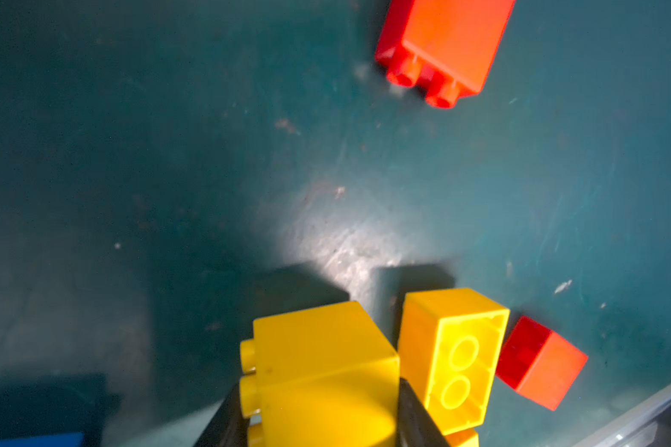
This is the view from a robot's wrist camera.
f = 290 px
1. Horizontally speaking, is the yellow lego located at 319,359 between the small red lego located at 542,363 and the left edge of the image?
yes
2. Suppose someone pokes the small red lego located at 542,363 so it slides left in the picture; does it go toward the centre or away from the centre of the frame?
toward the centre
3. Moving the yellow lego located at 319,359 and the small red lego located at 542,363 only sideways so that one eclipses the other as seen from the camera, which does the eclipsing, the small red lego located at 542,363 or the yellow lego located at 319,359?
the yellow lego
